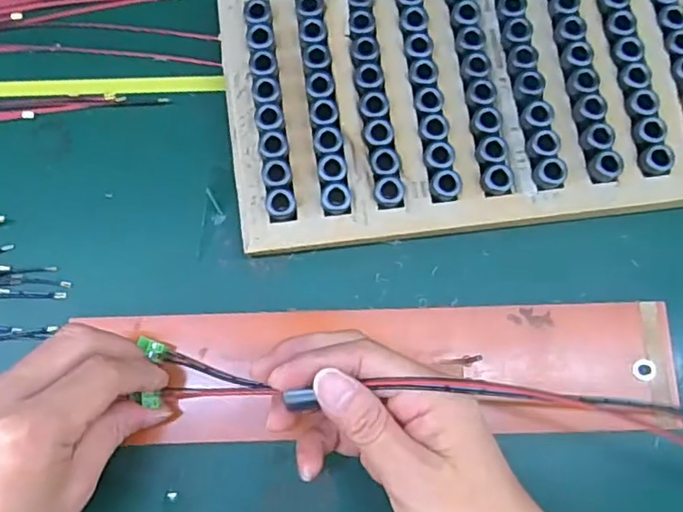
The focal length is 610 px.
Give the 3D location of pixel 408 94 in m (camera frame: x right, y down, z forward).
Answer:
(0.039, -0.096, 0.364)

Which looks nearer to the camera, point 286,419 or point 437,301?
point 286,419

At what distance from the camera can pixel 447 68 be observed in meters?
0.37

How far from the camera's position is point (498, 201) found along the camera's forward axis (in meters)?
0.36

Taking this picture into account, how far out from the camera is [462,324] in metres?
0.36

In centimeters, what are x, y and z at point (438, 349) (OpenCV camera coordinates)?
(5.6, 5.4, 35.5)

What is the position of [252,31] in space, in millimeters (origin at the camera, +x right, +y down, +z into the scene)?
(-54, -136, 368)

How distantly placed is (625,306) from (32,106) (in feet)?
1.25

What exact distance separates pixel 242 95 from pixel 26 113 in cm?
13.8

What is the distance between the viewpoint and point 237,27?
37.4 centimetres

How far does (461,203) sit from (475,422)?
130mm

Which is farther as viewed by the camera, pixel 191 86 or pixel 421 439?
pixel 191 86

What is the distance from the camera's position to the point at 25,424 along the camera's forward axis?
243 millimetres

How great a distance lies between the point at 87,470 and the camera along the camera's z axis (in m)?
0.28

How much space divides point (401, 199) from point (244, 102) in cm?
11.3

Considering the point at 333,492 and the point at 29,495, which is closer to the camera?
the point at 29,495

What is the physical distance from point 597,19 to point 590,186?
10.6 centimetres

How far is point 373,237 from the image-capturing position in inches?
13.93

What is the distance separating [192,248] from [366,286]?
109mm

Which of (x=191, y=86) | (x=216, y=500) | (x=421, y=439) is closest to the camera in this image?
(x=421, y=439)

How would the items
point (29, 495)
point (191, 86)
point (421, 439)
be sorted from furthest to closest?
point (191, 86) > point (421, 439) > point (29, 495)

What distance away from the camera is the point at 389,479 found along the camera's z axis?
0.28m

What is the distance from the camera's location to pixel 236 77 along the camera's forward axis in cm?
37.1
